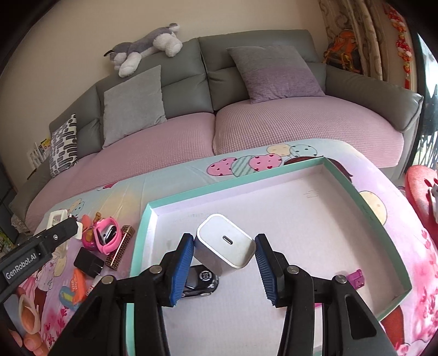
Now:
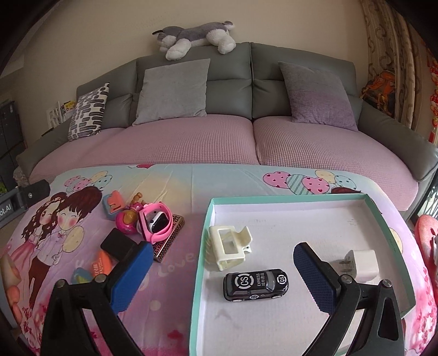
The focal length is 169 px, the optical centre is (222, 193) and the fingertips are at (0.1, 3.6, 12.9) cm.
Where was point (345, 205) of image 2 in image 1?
[300, 176]
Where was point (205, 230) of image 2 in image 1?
[140, 234]
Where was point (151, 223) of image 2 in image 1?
[104, 237]
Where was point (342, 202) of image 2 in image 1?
[296, 173]
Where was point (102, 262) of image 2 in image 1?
[76, 277]
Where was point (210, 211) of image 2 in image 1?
[147, 216]
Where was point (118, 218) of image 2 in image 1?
[83, 238]
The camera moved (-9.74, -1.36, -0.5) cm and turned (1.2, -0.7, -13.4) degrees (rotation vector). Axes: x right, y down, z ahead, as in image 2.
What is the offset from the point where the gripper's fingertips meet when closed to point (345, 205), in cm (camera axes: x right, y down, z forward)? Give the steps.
Match in image 1: (300, 176)
Lens distortion: too large to triangulate
Estimated depth ~ 24.4 cm
Right of the camera ~ 22.1 cm
Down from the camera ~ 2.2 cm
From the fingertips = (right, down, depth) - fingertips = (22.1, 2.2, 24.4) - (0.1, 3.6, 12.9) = (22.0, -1.4, 11.5) cm
Between the fingers? no
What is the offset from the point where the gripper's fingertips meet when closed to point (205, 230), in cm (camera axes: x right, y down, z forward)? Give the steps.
Match in image 1: (140, 234)
Lens distortion: too large to triangulate
Estimated depth ~ 21.3 cm
Right of the camera = (x - centre x) * depth / focal length = (205 - 222) * 21.3 / 169 = -2.1 cm
Down from the camera = (y - centre y) * depth / focal length = (230 - 193) * 21.3 / 169 = 4.7 cm
From the fingertips = (right, down, depth) - fingertips = (-2.1, 4.7, 21.3) - (0.1, 3.6, 12.9) = (-2.2, 1.1, 8.4) cm
Between the fingers? no
